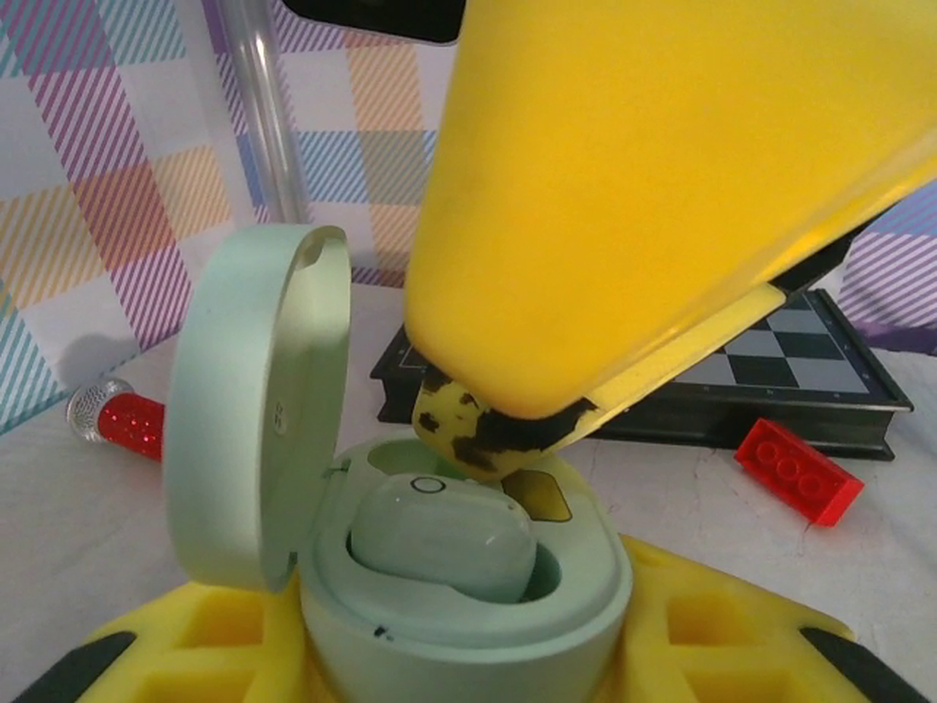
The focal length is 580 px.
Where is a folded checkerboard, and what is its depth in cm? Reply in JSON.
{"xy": [791, 365], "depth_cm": 40.0}
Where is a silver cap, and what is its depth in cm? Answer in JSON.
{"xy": [91, 406], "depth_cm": 42.0}
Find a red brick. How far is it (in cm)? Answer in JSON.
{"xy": [797, 467], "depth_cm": 33.7}
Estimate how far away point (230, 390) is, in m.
0.05
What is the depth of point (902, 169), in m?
0.03
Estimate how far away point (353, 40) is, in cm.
63.0
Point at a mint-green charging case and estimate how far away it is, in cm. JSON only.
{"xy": [483, 624], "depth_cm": 5.2}
